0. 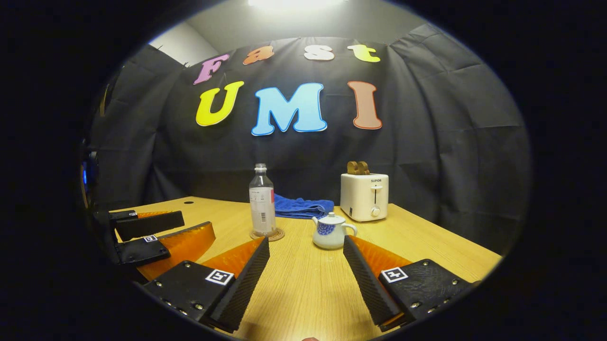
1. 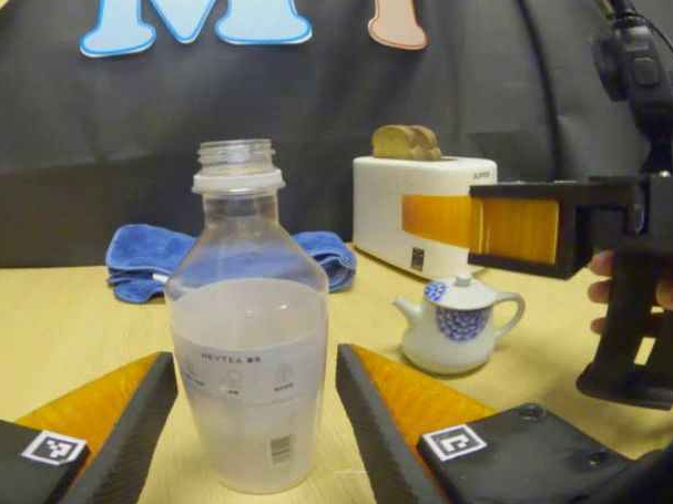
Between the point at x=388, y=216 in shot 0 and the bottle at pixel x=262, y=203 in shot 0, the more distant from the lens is the point at x=388, y=216 in shot 0.
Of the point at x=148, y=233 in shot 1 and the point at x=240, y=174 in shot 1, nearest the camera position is the point at x=240, y=174 in shot 1.
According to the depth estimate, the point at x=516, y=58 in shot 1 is 52.0 centimetres from the camera.
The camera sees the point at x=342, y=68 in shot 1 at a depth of 51.3 centimetres.
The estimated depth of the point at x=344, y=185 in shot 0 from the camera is 53.2 centimetres.
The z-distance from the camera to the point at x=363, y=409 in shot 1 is 11.4 centimetres.
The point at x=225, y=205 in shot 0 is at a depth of 62.4 centimetres.
